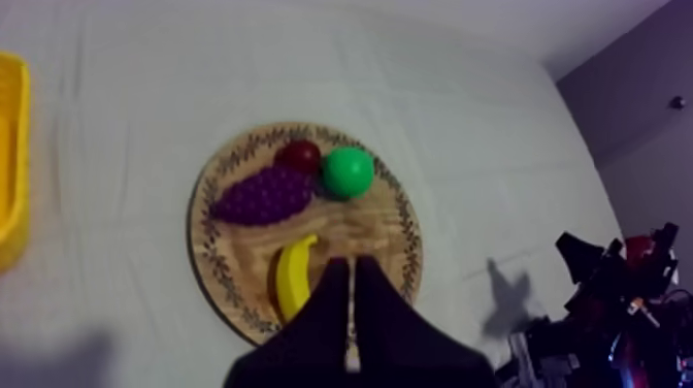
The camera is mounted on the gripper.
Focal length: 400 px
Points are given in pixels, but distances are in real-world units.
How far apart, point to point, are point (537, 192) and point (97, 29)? Straight line: 91.5 centimetres.
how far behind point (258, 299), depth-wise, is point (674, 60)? I'd say 58.5 centimetres.
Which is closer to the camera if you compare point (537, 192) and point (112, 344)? Point (112, 344) is in front.
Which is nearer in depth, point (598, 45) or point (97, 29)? Point (97, 29) is nearer the lens.
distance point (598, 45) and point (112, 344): Best guess: 164.2 centimetres.
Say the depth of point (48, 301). Depth: 32.6 centimetres.
